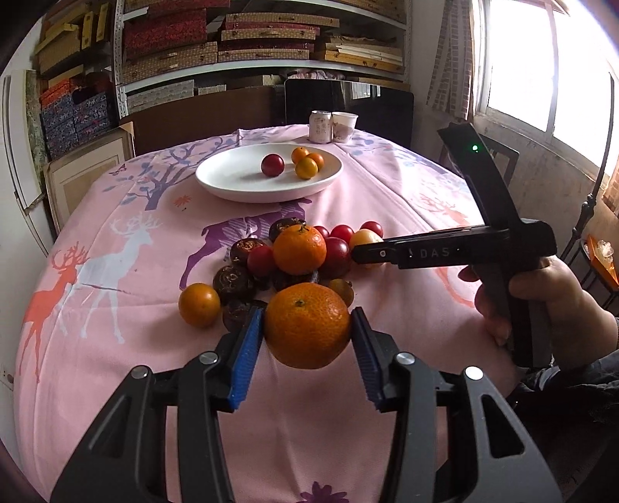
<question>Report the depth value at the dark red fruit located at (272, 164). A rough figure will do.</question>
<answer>0.39 metres</answer>
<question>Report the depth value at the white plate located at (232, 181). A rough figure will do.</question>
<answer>0.39 metres</answer>
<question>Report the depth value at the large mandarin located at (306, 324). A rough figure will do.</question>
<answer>0.11 metres</answer>
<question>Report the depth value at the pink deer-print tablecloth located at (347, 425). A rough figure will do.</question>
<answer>0.13 metres</answer>
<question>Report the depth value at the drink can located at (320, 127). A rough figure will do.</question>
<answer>0.58 metres</answer>
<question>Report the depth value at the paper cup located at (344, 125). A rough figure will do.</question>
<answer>0.59 metres</answer>
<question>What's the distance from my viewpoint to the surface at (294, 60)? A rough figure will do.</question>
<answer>1.06 metres</answer>
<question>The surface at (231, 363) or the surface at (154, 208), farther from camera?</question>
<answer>The surface at (154, 208)</answer>
